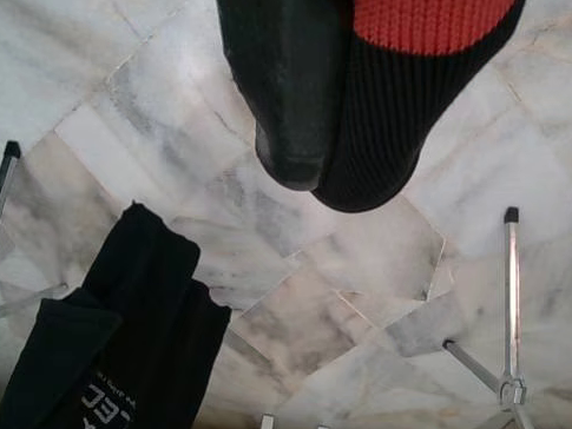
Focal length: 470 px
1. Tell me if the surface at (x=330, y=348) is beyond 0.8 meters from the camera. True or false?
True.
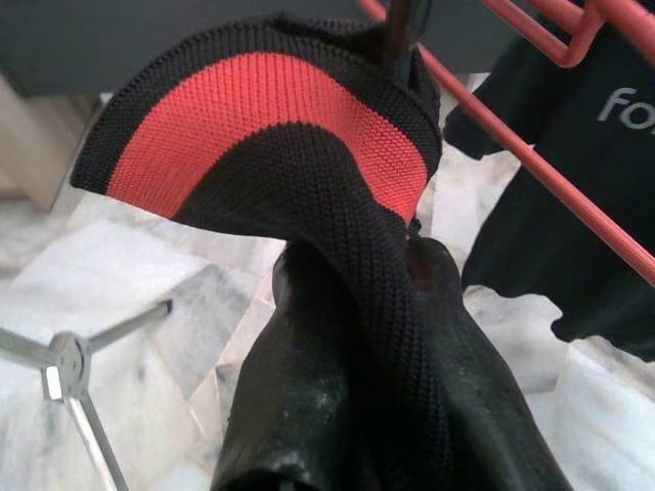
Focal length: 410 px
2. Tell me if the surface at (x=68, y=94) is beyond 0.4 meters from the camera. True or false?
True.
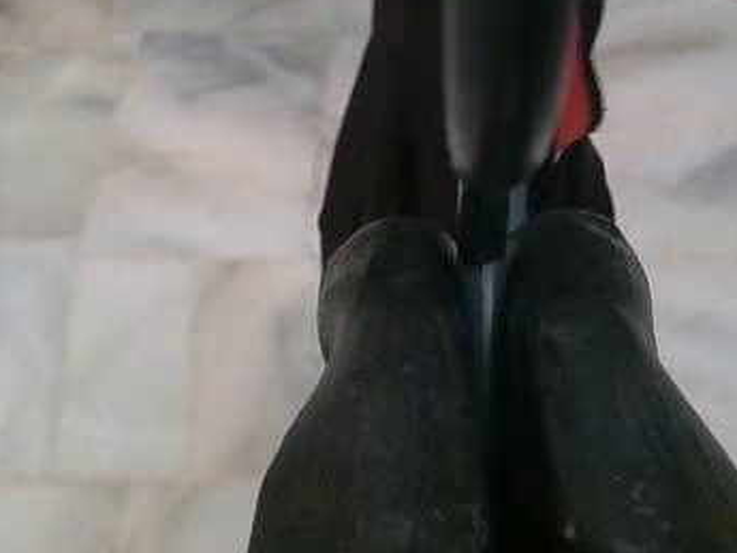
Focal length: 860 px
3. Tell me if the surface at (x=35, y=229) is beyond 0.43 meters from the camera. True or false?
True.
